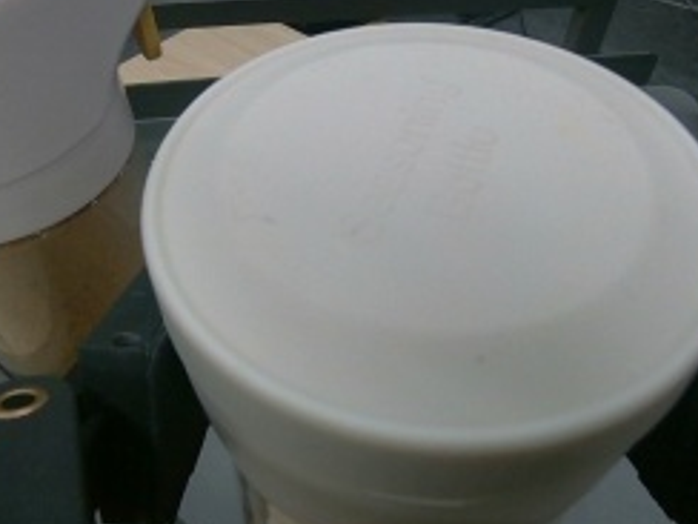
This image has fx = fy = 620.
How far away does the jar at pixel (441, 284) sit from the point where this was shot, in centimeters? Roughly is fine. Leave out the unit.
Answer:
5
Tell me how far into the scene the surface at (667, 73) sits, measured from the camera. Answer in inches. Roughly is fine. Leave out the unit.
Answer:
77
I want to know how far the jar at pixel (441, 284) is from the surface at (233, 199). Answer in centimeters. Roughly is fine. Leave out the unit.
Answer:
2
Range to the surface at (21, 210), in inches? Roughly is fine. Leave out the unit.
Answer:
5
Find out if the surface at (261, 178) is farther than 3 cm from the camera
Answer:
yes
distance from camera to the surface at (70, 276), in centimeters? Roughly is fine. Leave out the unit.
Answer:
15
